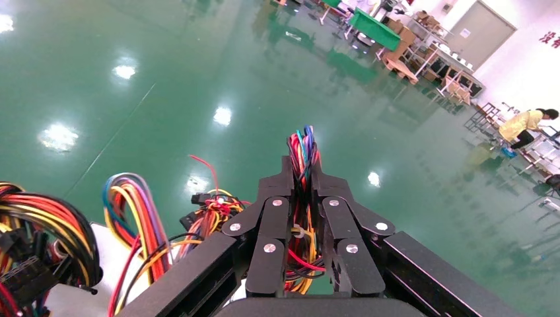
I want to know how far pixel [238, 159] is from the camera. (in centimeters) From the lens, pixel [238, 159] is about 180.3 centimeters away.
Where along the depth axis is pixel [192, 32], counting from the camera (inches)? Measured from the camera, pixel [192, 32] is 103.8 inches away.
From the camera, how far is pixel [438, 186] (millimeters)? The estimated depth of pixel [438, 186] from the camera is 2973 millimeters.
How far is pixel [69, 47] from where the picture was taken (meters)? The distance between the lens and pixel [69, 47] is 1.739 meters.
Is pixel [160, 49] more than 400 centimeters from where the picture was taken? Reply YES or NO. NO
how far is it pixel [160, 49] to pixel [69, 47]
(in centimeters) Straight-line distance, pixel [160, 49] to pixel [69, 47]: 61.3 centimeters.
